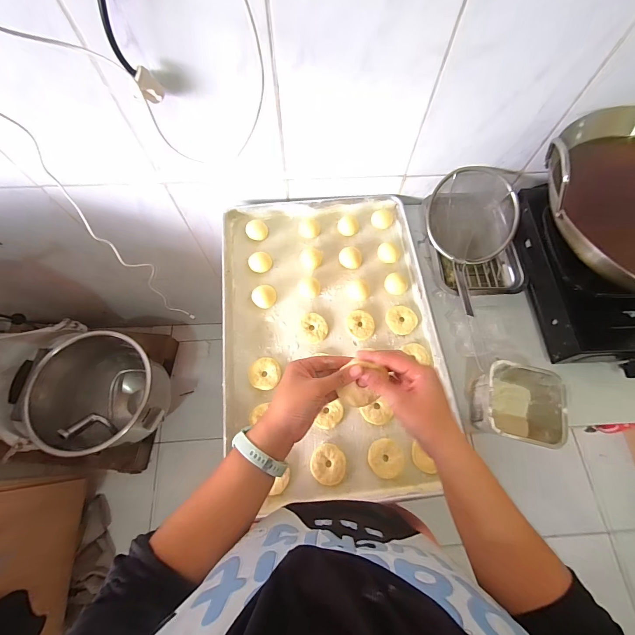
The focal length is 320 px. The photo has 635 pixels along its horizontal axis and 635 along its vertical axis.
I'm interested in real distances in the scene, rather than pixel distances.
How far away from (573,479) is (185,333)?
5.134 ft

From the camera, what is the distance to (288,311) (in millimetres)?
631

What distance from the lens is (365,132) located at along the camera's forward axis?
597mm

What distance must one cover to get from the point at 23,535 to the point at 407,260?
1.110 m

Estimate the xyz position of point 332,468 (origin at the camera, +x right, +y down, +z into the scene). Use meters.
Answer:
(0.025, 0.249, 0.526)

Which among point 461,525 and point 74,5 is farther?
point 74,5

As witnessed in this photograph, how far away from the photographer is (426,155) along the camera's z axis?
24.68 inches

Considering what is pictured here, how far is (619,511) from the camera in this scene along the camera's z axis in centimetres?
116.9

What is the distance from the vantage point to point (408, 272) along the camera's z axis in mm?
674

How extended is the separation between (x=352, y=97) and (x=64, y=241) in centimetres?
94.2

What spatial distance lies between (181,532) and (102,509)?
1.069 m

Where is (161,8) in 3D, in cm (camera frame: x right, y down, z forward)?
(-19.6, -38.7, 39.9)

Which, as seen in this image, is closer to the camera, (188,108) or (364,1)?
(364,1)

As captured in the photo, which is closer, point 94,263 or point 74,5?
point 74,5

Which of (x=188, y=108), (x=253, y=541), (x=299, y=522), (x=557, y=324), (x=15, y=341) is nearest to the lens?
(x=253, y=541)

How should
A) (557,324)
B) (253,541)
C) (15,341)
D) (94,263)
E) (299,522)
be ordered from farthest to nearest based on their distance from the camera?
(94,263) → (15,341) → (557,324) → (299,522) → (253,541)

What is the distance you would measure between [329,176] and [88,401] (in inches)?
39.92

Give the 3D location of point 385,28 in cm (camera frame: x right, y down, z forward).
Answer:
(9.3, -39.7, 43.8)

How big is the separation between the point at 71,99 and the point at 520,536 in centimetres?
82.1

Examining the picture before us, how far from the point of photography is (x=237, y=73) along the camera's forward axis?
1.539ft

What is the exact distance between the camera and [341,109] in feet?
1.819

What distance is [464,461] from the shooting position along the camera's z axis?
316mm

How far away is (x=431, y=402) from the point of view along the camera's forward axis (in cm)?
33.2
